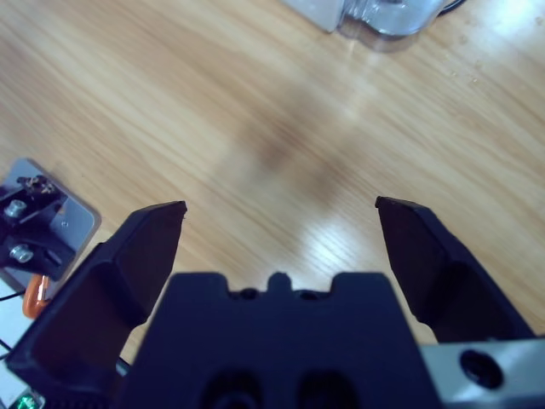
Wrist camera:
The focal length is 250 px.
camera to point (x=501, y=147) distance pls 8.9 inches.
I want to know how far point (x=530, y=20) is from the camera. 8.6 inches.
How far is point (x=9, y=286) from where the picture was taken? 10.5 inches.
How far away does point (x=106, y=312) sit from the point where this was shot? 2.9 inches.
